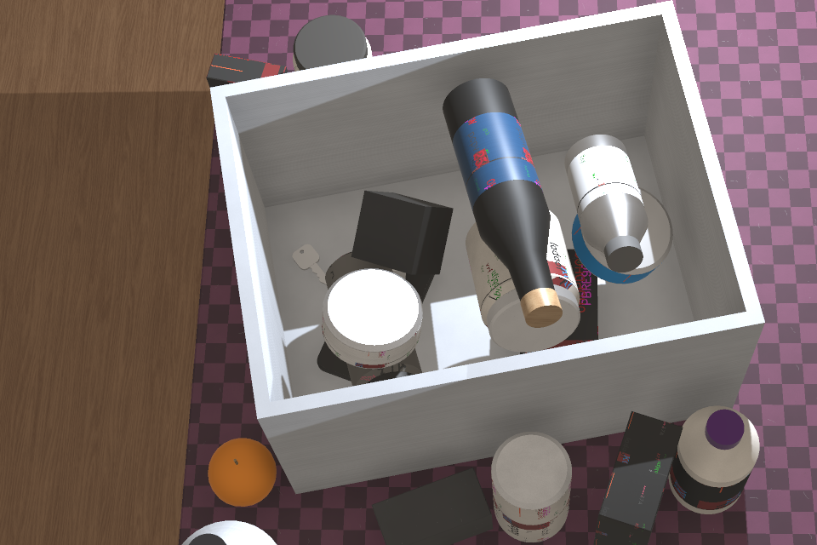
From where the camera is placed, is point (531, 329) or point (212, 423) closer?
point (531, 329)

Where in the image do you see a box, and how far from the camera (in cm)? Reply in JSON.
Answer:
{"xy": [637, 481], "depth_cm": 122.5}

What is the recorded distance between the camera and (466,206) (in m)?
1.509

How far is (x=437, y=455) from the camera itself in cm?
137.8

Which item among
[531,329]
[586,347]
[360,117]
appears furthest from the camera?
[360,117]

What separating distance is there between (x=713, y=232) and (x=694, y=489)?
0.220 m

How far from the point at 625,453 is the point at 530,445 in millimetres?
88

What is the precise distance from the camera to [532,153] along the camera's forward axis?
4.983 feet

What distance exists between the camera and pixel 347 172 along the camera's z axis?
148.7 centimetres

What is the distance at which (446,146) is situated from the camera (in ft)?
4.835

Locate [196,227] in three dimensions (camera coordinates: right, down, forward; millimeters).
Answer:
(-312, -66, 2299)

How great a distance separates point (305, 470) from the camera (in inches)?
53.21

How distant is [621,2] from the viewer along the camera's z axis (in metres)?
1.590

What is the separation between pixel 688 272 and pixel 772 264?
0.307ft

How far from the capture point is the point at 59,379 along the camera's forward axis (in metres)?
2.220

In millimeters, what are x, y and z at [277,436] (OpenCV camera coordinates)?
(-105, 131, 1256)

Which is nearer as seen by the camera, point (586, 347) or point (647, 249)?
point (586, 347)

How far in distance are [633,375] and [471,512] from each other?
189 millimetres

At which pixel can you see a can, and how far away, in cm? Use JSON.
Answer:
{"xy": [372, 318], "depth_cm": 131.2}
